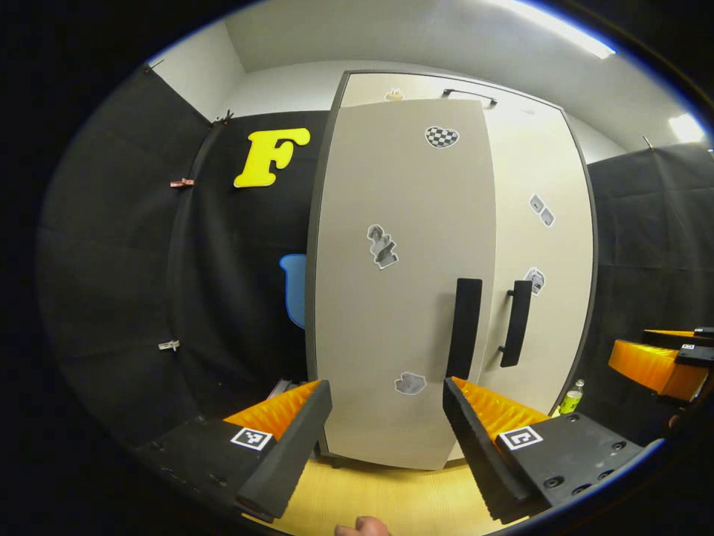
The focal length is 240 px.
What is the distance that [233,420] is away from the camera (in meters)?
0.086

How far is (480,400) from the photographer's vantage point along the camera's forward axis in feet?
0.337

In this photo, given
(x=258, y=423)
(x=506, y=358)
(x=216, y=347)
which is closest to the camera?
(x=258, y=423)

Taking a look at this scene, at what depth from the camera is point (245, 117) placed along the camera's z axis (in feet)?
2.825

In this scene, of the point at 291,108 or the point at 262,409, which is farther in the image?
the point at 291,108

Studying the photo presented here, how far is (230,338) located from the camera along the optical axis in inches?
32.59

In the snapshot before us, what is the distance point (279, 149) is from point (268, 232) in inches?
16.51

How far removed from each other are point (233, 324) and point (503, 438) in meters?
0.970

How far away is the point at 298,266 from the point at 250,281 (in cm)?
20.7

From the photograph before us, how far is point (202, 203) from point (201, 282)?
1.199ft

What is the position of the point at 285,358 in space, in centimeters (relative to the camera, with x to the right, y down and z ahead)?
(-30.0, 40.8, 86.8)

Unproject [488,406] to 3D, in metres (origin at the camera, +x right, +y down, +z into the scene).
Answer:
(0.069, 0.087, 0.094)

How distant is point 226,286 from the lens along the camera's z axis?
2.749ft

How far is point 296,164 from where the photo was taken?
34.56 inches

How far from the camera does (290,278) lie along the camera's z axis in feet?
2.898

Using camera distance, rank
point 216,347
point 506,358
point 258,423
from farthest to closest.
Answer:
1. point 216,347
2. point 506,358
3. point 258,423

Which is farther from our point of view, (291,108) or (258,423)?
(291,108)

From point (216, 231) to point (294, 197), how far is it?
35.8 centimetres

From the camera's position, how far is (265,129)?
869 mm

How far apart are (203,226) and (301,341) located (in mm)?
661

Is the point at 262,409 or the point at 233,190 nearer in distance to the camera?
the point at 262,409

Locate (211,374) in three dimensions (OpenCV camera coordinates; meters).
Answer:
(-0.637, 0.499, 0.775)

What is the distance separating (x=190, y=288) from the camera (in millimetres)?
786
